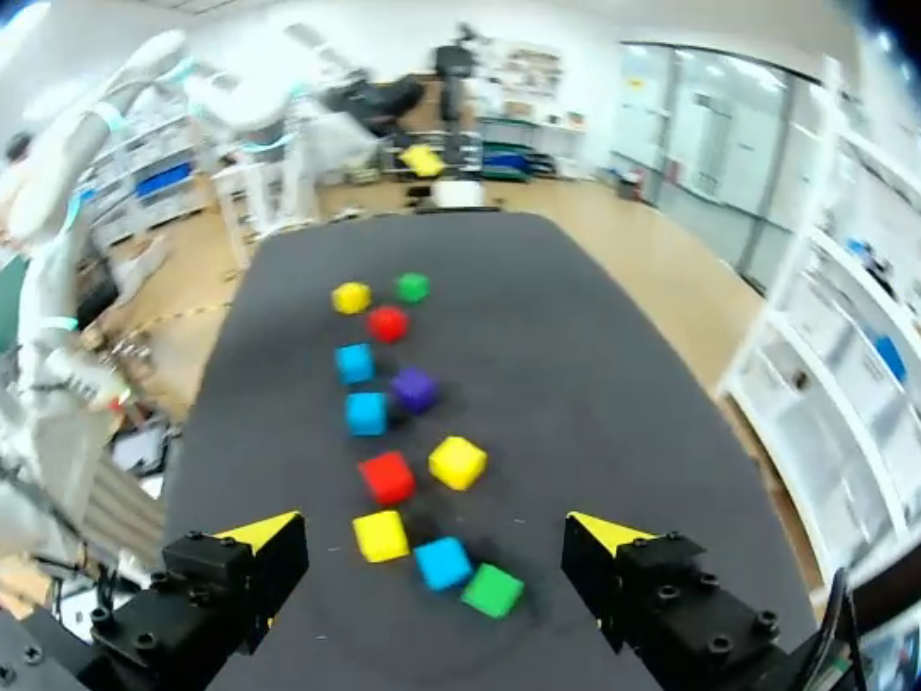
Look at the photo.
The yellow cube near [457, 463] is the goal: which vertical direction on screen gets the green cube near [491, 591] there?
[A] down [B] up
[B]
Ignoring left and right, is the red cube near [390, 480] up or down from the green cube near [491, 591] in the picture?
[A] up [B] down
[A]
Tell me the move, in the camera's own directions (left/right, up/down, forward/back), that brings the blue cube near [442, 558] to where the green cube near [491, 591] is.
[A] right 35 mm; up 21 mm; back 17 mm [B] left 35 mm; up 21 mm; back 17 mm [C] right 35 mm; down 21 mm; back 17 mm [D] left 35 mm; down 21 mm; back 17 mm
[C]
Does the red cube near [390, 480] span less than 20 mm in width?
[A] No [B] Yes
[A]
